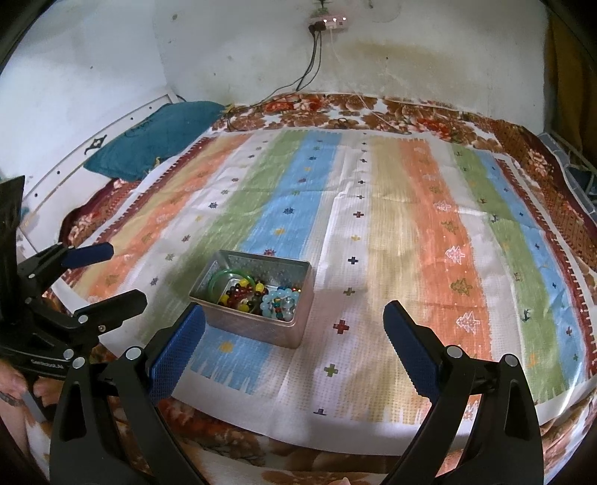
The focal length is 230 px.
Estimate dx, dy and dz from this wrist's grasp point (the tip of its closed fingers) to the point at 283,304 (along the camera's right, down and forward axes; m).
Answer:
(-0.021, 0.047, 0.183)

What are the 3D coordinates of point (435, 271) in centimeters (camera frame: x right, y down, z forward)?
(22.2, 4.5, 32.1)

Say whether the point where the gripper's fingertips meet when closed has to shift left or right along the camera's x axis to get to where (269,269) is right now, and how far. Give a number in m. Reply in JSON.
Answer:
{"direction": "left", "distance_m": 0.041}

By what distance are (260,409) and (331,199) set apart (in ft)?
1.301

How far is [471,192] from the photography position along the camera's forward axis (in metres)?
0.456

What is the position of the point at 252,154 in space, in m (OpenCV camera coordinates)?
(-0.142, -0.278, 0.668)

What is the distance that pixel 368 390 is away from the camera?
0.213 meters

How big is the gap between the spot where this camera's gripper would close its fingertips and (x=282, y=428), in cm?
16.9

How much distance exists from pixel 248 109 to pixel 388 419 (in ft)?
3.973

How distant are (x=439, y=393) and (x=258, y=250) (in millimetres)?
365

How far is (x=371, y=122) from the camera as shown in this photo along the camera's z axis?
75.8cm

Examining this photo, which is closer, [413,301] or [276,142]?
[413,301]

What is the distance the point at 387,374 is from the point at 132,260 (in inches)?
20.08

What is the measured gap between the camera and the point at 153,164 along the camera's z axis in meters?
0.708

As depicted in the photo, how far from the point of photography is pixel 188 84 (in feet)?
3.223

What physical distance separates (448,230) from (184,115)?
109.6 cm

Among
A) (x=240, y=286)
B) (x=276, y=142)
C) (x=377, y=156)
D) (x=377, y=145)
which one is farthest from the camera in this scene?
(x=276, y=142)

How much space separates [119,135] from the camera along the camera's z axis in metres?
0.745

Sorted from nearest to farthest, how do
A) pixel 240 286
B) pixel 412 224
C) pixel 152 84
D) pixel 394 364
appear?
pixel 394 364
pixel 240 286
pixel 412 224
pixel 152 84

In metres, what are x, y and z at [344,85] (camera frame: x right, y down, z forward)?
(0.213, -0.719, 0.847)

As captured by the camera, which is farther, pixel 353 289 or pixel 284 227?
pixel 284 227

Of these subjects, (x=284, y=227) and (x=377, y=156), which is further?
(x=377, y=156)

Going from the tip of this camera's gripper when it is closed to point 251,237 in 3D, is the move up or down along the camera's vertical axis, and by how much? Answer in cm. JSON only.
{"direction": "up", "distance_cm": 4.8}

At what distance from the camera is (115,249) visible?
43.9 cm

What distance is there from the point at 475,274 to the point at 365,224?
0.224 meters

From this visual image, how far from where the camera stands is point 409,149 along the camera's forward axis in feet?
2.019

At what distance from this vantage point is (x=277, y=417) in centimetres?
19.6
